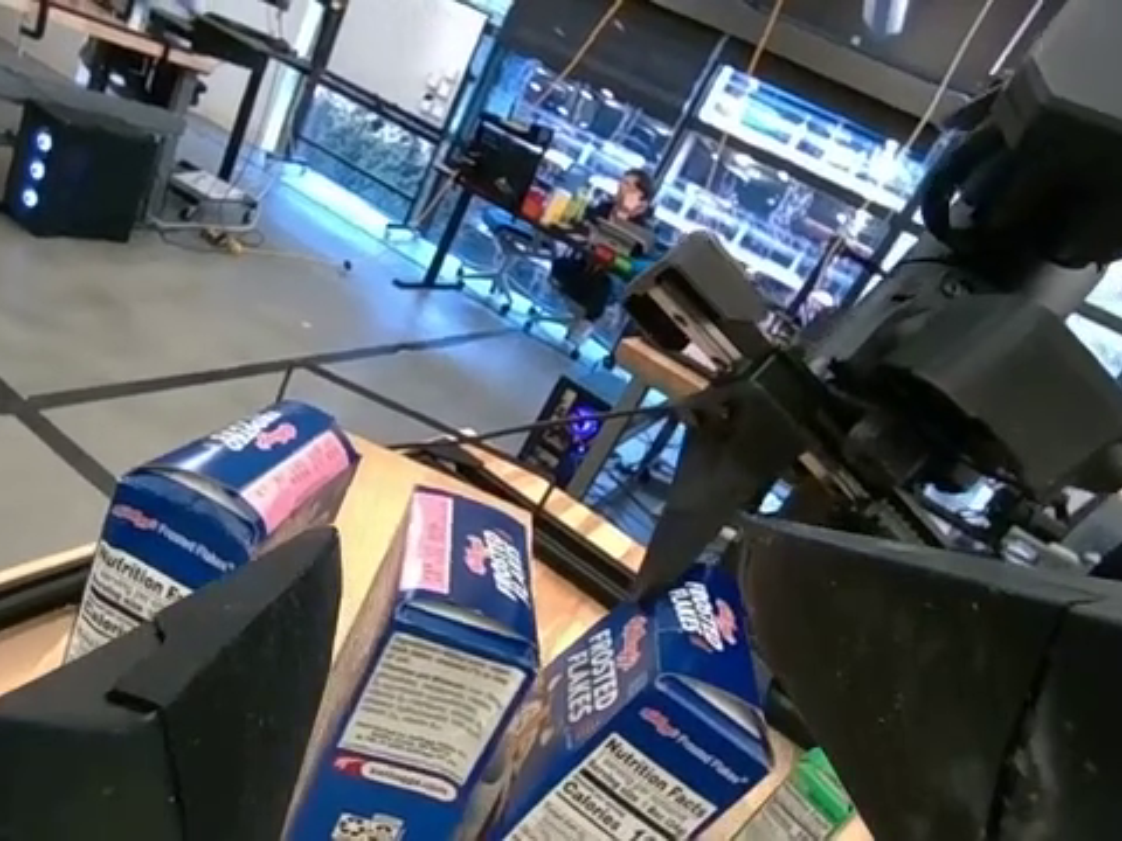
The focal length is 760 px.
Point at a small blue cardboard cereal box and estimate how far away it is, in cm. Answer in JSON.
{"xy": [241, 489], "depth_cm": 19.5}
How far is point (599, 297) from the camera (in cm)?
376.9
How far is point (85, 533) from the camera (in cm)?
149.6
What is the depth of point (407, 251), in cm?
401.3
